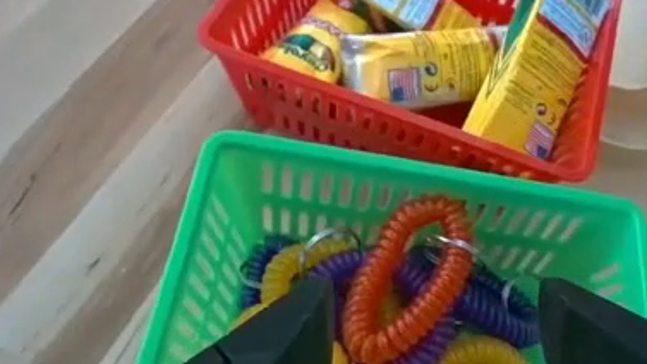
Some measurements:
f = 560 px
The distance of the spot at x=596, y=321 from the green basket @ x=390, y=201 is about 12 cm.
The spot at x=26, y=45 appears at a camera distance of 27 cm.
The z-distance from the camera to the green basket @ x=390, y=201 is 20 cm.
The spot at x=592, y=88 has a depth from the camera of 21 cm.
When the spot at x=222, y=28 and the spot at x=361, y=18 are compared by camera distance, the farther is the spot at x=361, y=18.
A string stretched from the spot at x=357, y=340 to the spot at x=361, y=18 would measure 15 cm.
